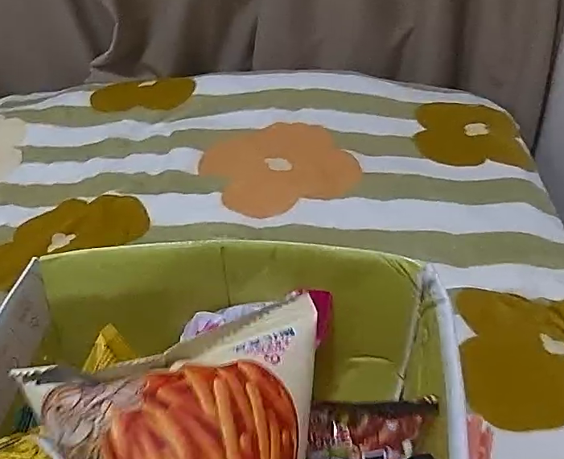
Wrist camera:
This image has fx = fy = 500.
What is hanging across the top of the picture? A brownish-grey curtain
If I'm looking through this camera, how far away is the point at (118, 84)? 1191 mm
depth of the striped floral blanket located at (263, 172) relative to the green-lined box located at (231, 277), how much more 580 mm
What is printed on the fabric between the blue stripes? The stripes are green and white, not blue, and large flowers are printed over them.
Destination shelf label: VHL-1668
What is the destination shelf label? VHL-1668
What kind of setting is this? It looks like a bed or similar surface covered with patterned fabric, with a curtain behind it.
